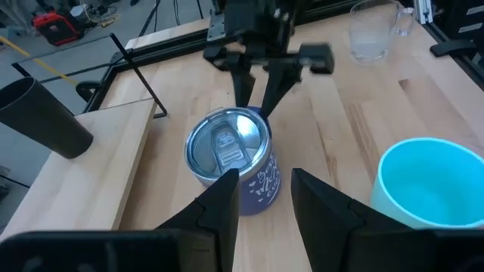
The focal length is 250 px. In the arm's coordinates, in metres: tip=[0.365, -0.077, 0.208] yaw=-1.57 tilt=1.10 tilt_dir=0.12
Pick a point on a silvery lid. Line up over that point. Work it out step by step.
Silvery lid: at (228, 140)
Going straight down, the gripper lands: below the image
Gap right in the image ≈ -0.055 m
Gap up in the image ≈ 0.127 m
Image right, in the arm's axes = (cos(yaw), sin(yaw)) = (cos(-1.57), sin(-1.57)) = (0.001, -1.000)
Image up, in the arm's axes = (-sin(yaw), cos(yaw)) = (1.000, 0.001)
Move = gap right · image right + gap up · image up = -0.055 · (0.001, -1.000) + 0.127 · (1.000, 0.001) = (0.127, 0.055) m
Target = tip + move = (0.365, -0.077) + (0.127, 0.055) = (0.492, -0.022) m
Length of the move = √(0.127² + 0.055²) = 0.138 m
Lined up before moving (within 0.02 m)? 0.138 ≥ 0.02, so no
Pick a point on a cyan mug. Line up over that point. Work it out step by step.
Cyan mug: at (427, 193)
Going straight down, the gripper lands: below the image
Gap right in the image ≈ 0.153 m
Gap up in the image ≈ 0.075 m
Image right, in the arm's axes = (cos(yaw), sin(yaw)) = (cos(-1.57), sin(-1.57)) = (0.001, -1.000)
Image up, in the arm's axes = (-sin(yaw), cos(yaw)) = (1.000, 0.001)
Move = gap right · image right + gap up · image up = 0.153 · (0.001, -1.000) + 0.075 · (1.000, 0.001) = (0.075, -0.153) m
Target = tip + move = (0.365, -0.077) + (0.075, -0.153) = (0.440, -0.230) m
Length of the move = √(0.075² + (-0.153)²) = 0.170 m
Lined up before moving (within 0.02 m)? 0.170 ≥ 0.02, so no
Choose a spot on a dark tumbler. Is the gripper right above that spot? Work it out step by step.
Dark tumbler: at (34, 113)
Going straight down, the gripper lands: below the image
Gap right in the image ≈ -0.337 m
Gap up in the image ≈ 0.201 m
Image right, in the arm's axes = (cos(yaw), sin(yaw)) = (cos(-1.57), sin(-1.57)) = (0.001, -1.000)
Image up, in the arm's axes = (-sin(yaw), cos(yaw)) = (1.000, 0.001)
Move = gap right · image right + gap up · image up = -0.337 · (0.001, -1.000) + 0.201 · (1.000, 0.001) = (0.201, 0.337) m
Target = tip + move = (0.365, -0.077) + (0.201, 0.337) = (0.566, 0.260) m
Length of the move = √(0.201² + 0.337²) = 0.392 m
Lined up (within 0.02 m)? 0.392 ≥ 0.02, so no
